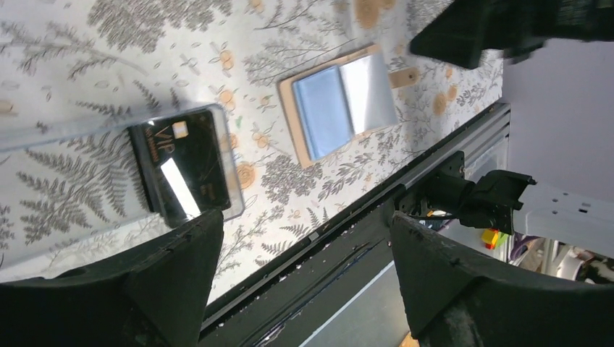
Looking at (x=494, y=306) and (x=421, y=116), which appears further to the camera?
(x=421, y=116)

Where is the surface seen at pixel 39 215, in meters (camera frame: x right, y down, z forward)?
(-0.201, 0.028, 0.229)

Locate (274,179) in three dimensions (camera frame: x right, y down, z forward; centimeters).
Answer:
(-3.8, 0.3, 35.2)

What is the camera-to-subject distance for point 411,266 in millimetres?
113

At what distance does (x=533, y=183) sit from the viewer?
1.418 ft

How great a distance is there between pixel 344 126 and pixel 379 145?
3.63 inches

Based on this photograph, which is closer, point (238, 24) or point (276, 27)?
point (238, 24)

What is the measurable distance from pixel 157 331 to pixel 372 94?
0.37m

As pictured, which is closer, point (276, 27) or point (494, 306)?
point (494, 306)

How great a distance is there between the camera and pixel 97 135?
24.1cm

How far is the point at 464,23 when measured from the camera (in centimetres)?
26.6

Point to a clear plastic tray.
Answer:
[73,130]

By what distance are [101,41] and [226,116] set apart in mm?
112

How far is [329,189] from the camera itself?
408 millimetres

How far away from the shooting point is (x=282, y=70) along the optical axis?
0.33 m

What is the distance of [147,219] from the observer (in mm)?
277

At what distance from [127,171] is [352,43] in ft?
0.93

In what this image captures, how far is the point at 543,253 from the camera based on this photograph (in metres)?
1.22
